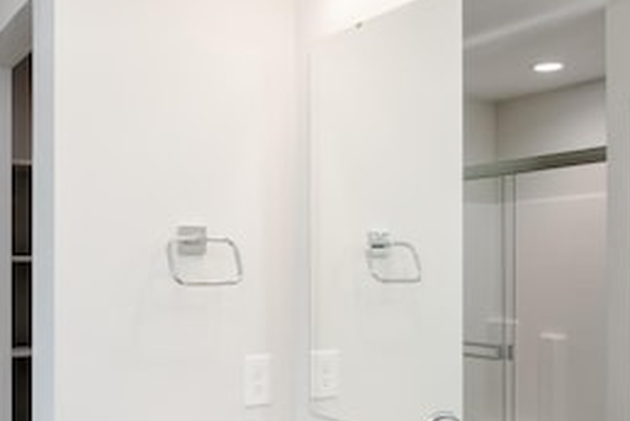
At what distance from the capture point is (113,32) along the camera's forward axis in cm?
178

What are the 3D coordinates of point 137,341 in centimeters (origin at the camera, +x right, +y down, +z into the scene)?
(-41, 30, 175)

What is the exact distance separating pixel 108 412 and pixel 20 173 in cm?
176

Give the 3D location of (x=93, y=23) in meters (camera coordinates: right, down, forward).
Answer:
(-0.49, -0.40, 1.76)

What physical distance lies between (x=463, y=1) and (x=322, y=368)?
35.8 inches

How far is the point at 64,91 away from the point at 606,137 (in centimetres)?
110

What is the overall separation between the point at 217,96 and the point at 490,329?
86cm

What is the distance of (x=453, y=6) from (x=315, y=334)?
0.83 meters

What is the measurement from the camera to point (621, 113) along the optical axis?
1337 millimetres

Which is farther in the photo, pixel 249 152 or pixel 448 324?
pixel 249 152

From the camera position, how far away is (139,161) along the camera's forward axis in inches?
70.5

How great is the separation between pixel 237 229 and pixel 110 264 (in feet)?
1.10

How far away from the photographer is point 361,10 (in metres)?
1.88

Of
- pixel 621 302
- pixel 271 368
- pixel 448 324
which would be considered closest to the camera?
pixel 621 302

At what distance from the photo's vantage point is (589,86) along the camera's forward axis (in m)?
1.38

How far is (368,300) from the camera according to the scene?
6.01ft

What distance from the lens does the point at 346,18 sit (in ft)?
6.28

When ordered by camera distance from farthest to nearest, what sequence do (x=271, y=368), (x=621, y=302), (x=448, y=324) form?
1. (x=271, y=368)
2. (x=448, y=324)
3. (x=621, y=302)

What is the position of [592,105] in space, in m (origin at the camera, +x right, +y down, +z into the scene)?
(0.48, -0.18, 1.38)

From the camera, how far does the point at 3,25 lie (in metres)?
2.14

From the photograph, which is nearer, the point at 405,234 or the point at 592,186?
the point at 592,186

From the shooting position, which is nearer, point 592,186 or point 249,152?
point 592,186

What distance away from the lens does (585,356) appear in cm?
135
